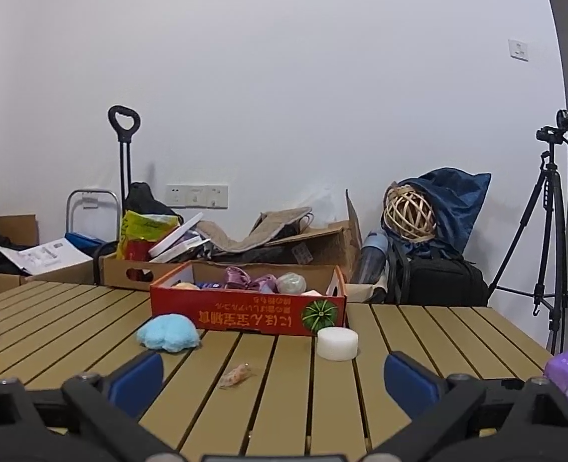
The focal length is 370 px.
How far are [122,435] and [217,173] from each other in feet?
4.374

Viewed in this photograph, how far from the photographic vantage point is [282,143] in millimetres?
1312

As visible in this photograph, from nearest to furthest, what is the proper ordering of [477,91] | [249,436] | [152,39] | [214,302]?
1. [249,436]
2. [214,302]
3. [477,91]
4. [152,39]

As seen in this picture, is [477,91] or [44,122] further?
[44,122]

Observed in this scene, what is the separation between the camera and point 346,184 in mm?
1295

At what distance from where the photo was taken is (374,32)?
4.033ft

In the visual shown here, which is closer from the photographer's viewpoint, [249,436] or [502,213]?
[249,436]

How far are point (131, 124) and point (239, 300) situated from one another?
99.0 cm

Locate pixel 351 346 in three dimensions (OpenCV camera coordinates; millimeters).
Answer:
(93, 155, 483)

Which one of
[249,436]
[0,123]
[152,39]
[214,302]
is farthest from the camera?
[0,123]

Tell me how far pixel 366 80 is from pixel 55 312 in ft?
3.961

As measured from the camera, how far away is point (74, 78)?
1383 millimetres

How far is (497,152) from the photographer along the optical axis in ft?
3.961

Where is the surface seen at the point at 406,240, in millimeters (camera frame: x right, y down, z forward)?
(383, 26, 1115)

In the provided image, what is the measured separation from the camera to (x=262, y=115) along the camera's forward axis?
131.1cm

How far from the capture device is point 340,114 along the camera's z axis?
127.7 cm

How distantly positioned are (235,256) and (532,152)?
1186 millimetres

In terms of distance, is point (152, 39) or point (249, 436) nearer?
point (249, 436)

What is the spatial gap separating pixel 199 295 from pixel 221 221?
0.814 m

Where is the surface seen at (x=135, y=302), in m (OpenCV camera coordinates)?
(-0.304, 0.142, 0.707)

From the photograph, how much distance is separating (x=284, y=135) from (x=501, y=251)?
91.9 centimetres

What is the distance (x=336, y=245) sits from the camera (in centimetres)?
93.2

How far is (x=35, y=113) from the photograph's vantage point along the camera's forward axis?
142.0 cm
